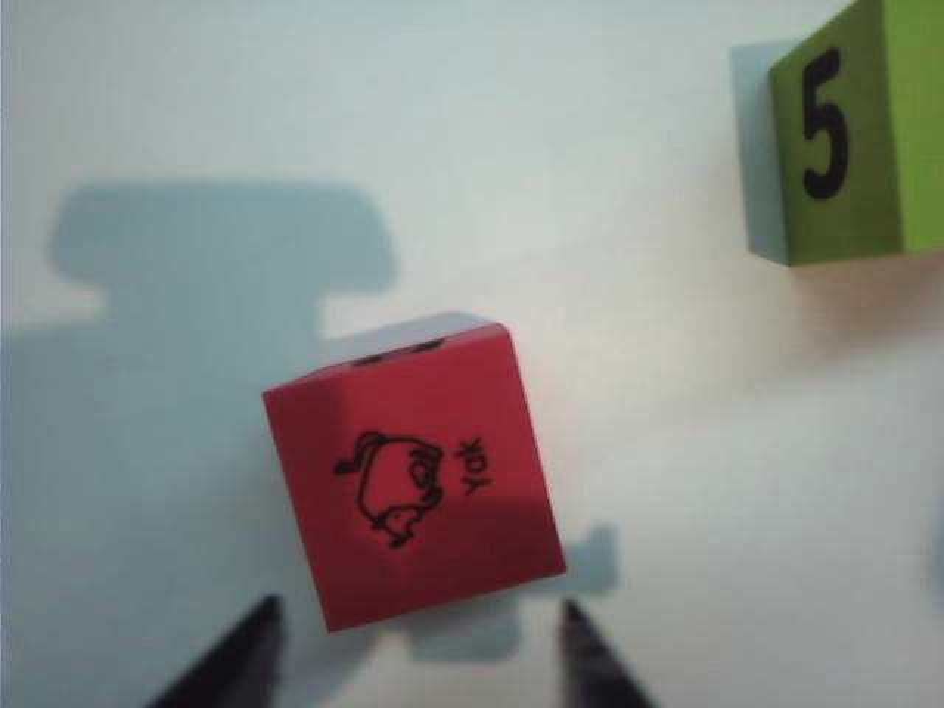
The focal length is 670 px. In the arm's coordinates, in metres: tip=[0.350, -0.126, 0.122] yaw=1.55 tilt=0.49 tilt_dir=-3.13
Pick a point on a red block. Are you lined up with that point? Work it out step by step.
Red block: at (407, 450)
Going straight down, the gripper lands at: (440, 545)
Offset right in the picture ≈ -0.007 m
Offset up in the picture ≈ 0.019 m
Picture right, in the arm's axes = (cos(yaw), sin(yaw)) = (cos(1.55), sin(1.55)) = (0.021, 1.000)
Picture up, in the arm's axes = (-sin(yaw), cos(yaw)) = (-1.000, 0.021)
Move = offset right · picture right + offset up · picture up = -0.007 · (0.021, 1.000) + 0.019 · (-1.000, 0.021) = (-0.019, -0.007) m
Goal = tip + move = (0.350, -0.126) + (-0.019, -0.007) = (0.331, -0.133) m
Distance to move = √((-0.019)² + (-0.007)²) = 0.02025 m
Lined up (within 0.02 m)? 0.02025 ≥ 0.02, so no
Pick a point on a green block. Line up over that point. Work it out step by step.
Green block: at (860, 89)
Going straight down, the gripper lands at: (440, 545)
Offset right in the picture ≈ 0.082 m
Offset up in the picture ≈ 0.094 m
Picture right, in the arm's axes = (cos(yaw), sin(yaw)) = (cos(1.55), sin(1.55)) = (0.021, 1.000)
Picture up, in the arm's axes = (-sin(yaw), cos(yaw)) = (-1.000, 0.021)
Move = offset right · picture right + offset up · picture up = 0.082 · (0.021, 1.000) + 0.094 · (-1.000, 0.021) = (-0.092, 0.084) m
Goal = tip + move = (0.350, -0.126) + (-0.092, 0.084) = (0.258, -0.042) m
Distance to move = √((-0.092)² + 0.084²) = 0.125 m
Lined up before the move (within 0.02 m)? 0.125 ≥ 0.02, so no
